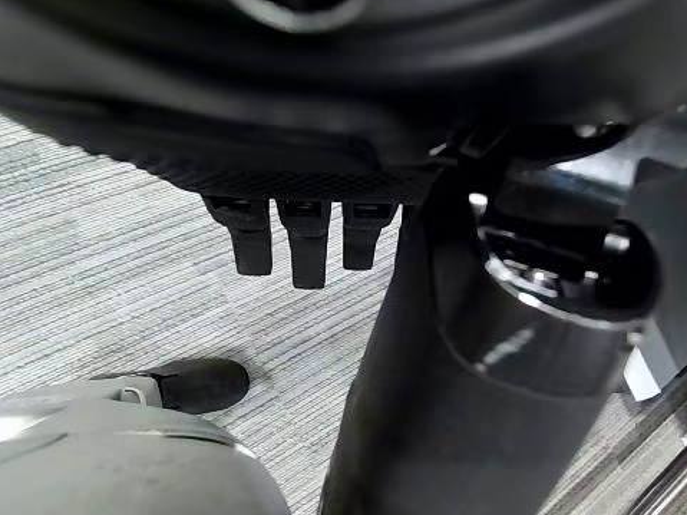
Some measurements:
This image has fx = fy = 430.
Tell me the distance between the spot at (438, 304) and the spot at (99, 184). Use m. A rough figure will do.
0.63 m
Where along the depth axis is the spot at (65, 268), counting from the camera in m? A rough figure will do.
0.57 m
Determine the distance from the spot at (62, 297) to the spot at (188, 360). Use m. A rough figure will do.
0.17 m
Camera distance of the spot at (471, 514) in m? A rough figure will do.
0.08 m
